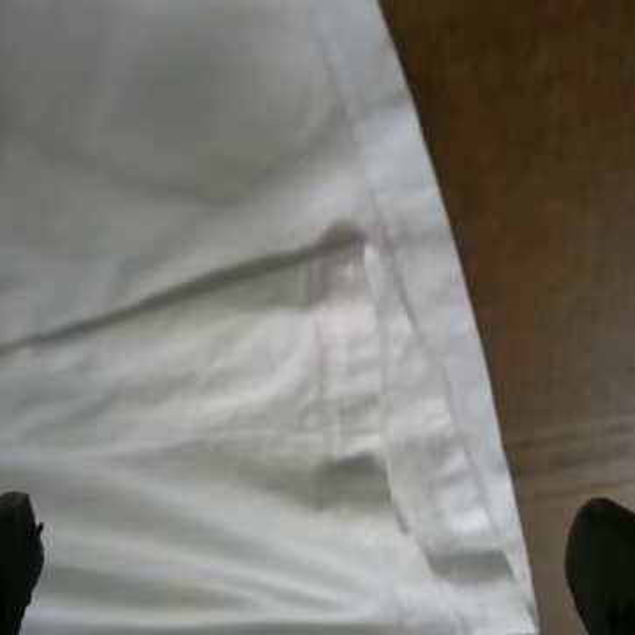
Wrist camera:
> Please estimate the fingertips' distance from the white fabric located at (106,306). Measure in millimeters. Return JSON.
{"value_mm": 140}
